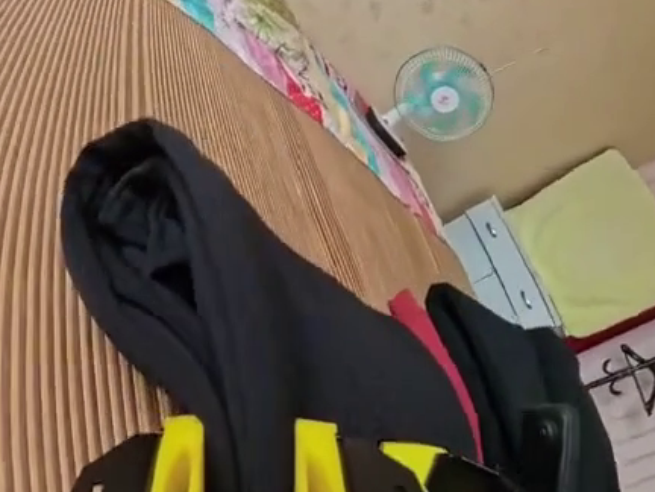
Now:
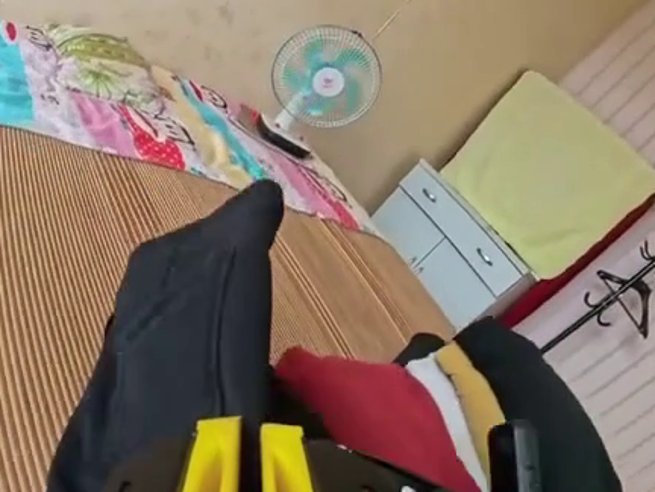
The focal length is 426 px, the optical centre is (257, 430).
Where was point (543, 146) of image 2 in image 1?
[606, 218]
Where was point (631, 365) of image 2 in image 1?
[631, 436]
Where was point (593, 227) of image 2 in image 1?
[629, 303]
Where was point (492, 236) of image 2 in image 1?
[537, 283]
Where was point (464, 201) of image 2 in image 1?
[521, 245]
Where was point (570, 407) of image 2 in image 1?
[596, 424]
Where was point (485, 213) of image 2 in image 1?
[536, 261]
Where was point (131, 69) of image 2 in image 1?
[287, 25]
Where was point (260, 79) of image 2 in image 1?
[382, 76]
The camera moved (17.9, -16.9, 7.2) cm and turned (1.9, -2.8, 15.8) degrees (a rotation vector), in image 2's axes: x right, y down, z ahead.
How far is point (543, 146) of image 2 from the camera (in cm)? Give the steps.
Same point in image 1: (606, 218)
Lens distortion: too large to triangulate
Depth ~ 186.1 cm
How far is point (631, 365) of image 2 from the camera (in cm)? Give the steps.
Same point in image 1: (631, 436)
Lens distortion: too large to triangulate
Depth ~ 210.9 cm
